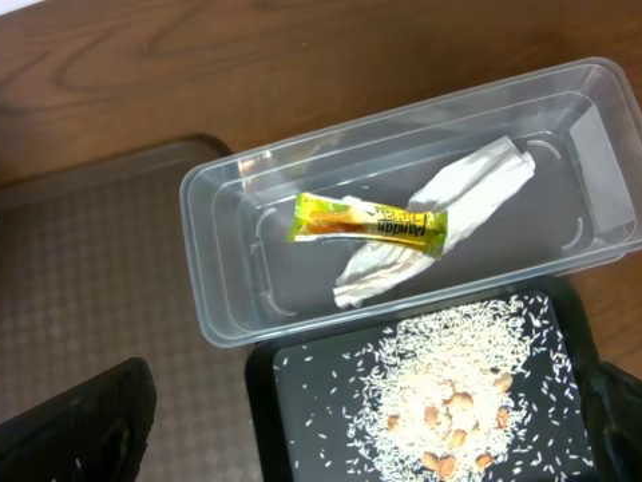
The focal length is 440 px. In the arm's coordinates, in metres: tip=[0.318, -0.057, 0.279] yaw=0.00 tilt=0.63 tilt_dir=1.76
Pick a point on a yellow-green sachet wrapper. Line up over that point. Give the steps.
Yellow-green sachet wrapper: pixel (329, 218)
Going straight down, the gripper lands at: (410, 343)
Offset right in the picture ≈ -0.066 m
Offset up in the picture ≈ 0.104 m
Picture right, in the arm's axes = (cos(yaw), sin(yaw)) = (cos(0.00), sin(0.00)) = (1.000, 0.000)
Picture up, in the arm's axes = (-sin(yaw), cos(yaw)) = (0.000, 1.000)
Move = offset right × picture right + offset up × picture up = -0.066 × (1.000, 0.000) + 0.104 × (0.000, 1.000) = (-0.066, 0.104) m
Target = tip + move = (0.318, -0.057) + (-0.066, 0.104) = (0.252, 0.047) m
Length of the move = √((-0.066)² + 0.104²) = 0.123 m
Lined up before moving (within 0.02 m)? 0.123 ≥ 0.02, so no
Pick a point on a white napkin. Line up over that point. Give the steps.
White napkin: pixel (471, 186)
Going straight down, the gripper lands at: (410, 343)
Offset right in the picture ≈ 0.054 m
Offset up in the picture ≈ 0.129 m
Picture right, in the arm's axes = (cos(yaw), sin(yaw)) = (cos(0.00), sin(0.00)) = (1.000, 0.000)
Picture up, in the arm's axes = (-sin(yaw), cos(yaw)) = (0.000, 1.000)
Move = offset right × picture right + offset up × picture up = 0.054 × (1.000, 0.000) + 0.129 × (0.000, 1.000) = (0.054, 0.129) m
Target = tip + move = (0.318, -0.057) + (0.054, 0.129) = (0.372, 0.072) m
Length of the move = √(0.054² + 0.129²) = 0.140 m
Lined up before moving (within 0.02 m)? 0.140 ≥ 0.02, so no
